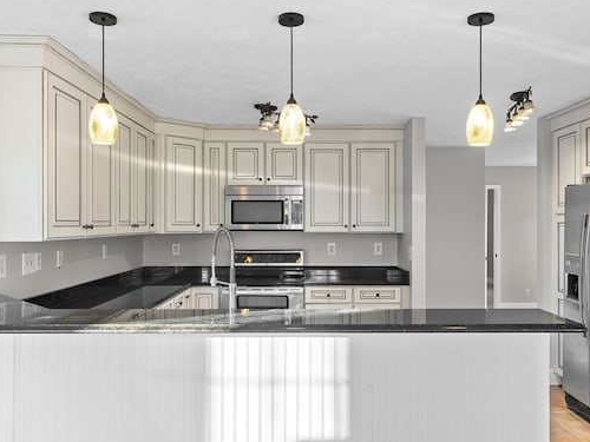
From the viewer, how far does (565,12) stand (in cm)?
225

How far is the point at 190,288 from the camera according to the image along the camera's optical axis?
14.9 feet

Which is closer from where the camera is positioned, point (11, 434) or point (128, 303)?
point (11, 434)

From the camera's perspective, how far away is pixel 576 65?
118 inches

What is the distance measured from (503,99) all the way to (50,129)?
2965 mm

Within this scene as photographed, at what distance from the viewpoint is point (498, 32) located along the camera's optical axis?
2489mm

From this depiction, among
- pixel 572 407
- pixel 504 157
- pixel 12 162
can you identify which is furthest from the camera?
pixel 504 157

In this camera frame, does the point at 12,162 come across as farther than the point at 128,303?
No

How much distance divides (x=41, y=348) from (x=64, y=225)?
3.07ft

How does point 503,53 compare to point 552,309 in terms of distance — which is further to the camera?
point 552,309

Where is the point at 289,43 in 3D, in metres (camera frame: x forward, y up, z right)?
(2.67, 0.90, -0.03)

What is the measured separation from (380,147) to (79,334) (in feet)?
11.3

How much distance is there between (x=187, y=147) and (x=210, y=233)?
0.92 metres

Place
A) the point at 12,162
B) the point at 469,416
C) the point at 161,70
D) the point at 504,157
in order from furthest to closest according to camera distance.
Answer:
the point at 504,157 → the point at 161,70 → the point at 12,162 → the point at 469,416

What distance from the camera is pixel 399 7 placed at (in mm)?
2230

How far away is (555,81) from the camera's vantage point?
11.0 ft

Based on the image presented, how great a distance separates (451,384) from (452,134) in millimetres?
3792

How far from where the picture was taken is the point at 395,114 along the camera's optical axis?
4.36 m

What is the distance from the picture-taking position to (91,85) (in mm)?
3184

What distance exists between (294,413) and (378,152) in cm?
323

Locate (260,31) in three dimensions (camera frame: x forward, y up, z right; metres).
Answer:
(2.53, 0.91, -0.16)

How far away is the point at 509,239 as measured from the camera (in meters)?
8.11

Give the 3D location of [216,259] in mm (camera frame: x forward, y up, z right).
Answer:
(5354, -396, -793)
